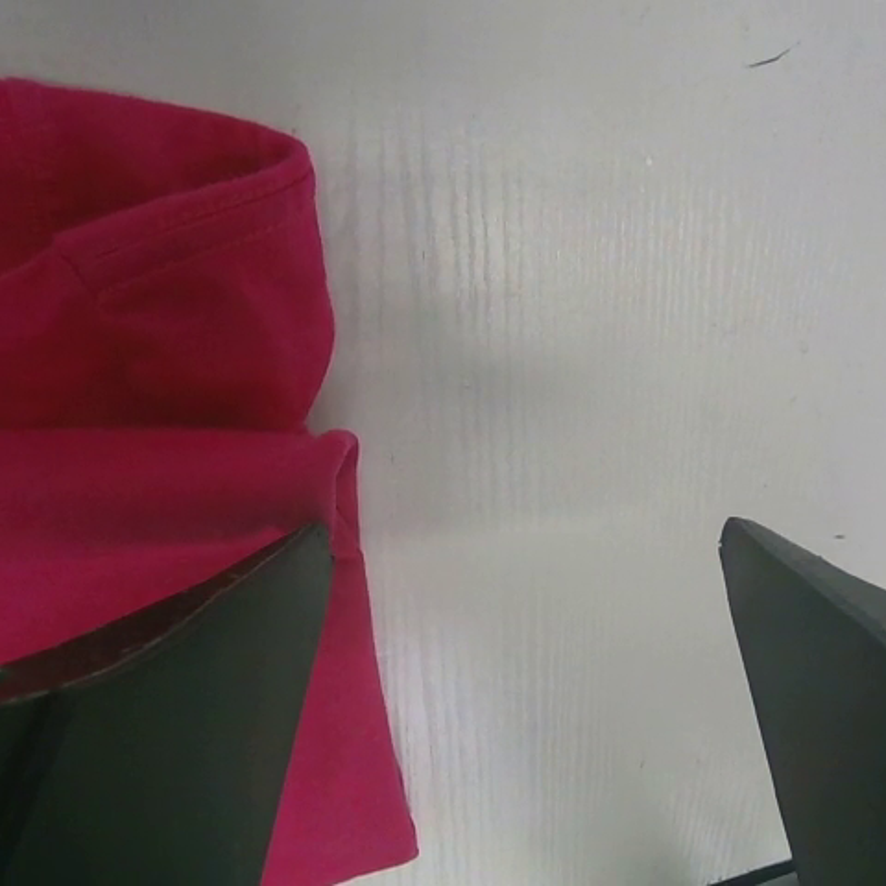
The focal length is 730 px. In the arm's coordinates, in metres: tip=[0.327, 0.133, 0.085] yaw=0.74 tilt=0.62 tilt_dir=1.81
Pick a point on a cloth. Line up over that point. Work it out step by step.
Cloth: pixel (122, 370)
Spot straight below the gripper: (455, 424)
Gap right in the image ≈ -0.081 m
Gap up in the image ≈ 0.029 m
Image right, in the arm's axes = (cos(yaw), sin(yaw)) = (cos(0.74), sin(0.74)) = (0.738, 0.674)
Image up, in the arm's axes = (-sin(yaw), cos(yaw)) = (-0.674, 0.738)
Move = gap right × image right + gap up × image up = -0.081 × (0.738, 0.674) + 0.029 × (-0.674, 0.738) = (-0.079, -0.033) m
Target = tip + move = (0.327, 0.133) + (-0.079, -0.033) = (0.248, 0.100) m
Distance to move = √((-0.079)² + (-0.033)²) = 0.086 m
Lined up to begin with (within 0.02 m)? 0.086 ≥ 0.02, so no
